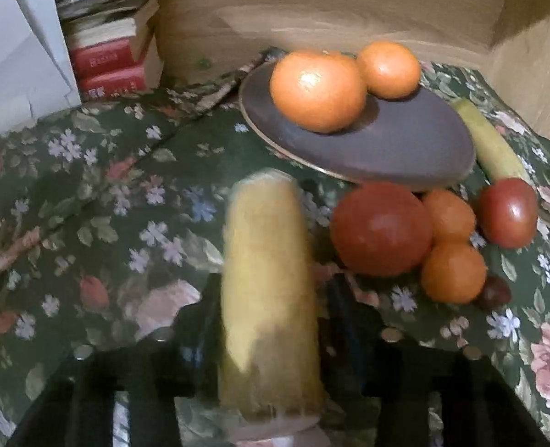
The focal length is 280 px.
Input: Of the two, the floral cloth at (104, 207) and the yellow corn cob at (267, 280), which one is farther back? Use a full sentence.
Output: Of the two, the floral cloth at (104, 207) and the yellow corn cob at (267, 280), the farther is the floral cloth.
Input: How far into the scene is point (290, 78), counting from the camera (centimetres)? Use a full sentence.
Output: As far as I can tell, point (290, 78) is 16.0 cm from the camera.
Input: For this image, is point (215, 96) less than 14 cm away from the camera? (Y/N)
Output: N
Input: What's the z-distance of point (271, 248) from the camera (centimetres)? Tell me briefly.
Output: The depth of point (271, 248) is 9.4 cm.
